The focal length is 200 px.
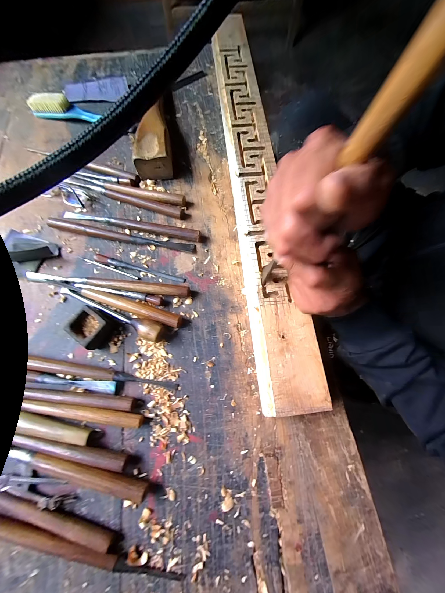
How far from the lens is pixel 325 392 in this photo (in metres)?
0.25

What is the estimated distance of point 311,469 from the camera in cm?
25.1

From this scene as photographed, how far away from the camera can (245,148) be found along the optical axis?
0.38 metres

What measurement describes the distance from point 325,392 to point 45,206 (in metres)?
0.56

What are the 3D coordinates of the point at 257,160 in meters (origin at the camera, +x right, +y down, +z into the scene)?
(0.063, -0.248, 0.368)

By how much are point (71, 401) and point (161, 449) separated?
133 mm

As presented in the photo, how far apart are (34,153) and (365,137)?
58.9 centimetres

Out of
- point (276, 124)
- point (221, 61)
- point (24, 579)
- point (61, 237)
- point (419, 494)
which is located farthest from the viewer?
point (276, 124)

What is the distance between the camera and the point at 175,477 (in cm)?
25.2

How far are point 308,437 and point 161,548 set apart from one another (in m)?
0.21

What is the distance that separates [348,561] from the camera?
22.6 cm

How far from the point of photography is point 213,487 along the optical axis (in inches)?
9.78

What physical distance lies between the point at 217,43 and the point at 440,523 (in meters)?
1.46

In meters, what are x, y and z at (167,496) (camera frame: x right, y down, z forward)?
(-0.067, 0.244, 0.246)

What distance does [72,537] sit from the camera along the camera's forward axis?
0.743ft

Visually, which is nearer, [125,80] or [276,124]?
[125,80]

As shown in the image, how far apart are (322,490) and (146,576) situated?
22.1 centimetres

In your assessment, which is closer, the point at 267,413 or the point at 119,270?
the point at 267,413

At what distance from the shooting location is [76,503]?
24.5 cm

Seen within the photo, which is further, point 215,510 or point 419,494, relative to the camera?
point 419,494

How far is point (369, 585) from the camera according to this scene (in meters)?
0.22

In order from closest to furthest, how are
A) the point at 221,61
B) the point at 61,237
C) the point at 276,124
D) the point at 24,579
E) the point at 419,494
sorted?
the point at 24,579 < the point at 61,237 < the point at 221,61 < the point at 419,494 < the point at 276,124

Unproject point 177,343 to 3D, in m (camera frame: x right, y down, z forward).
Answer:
(-0.067, 0.070, 0.300)
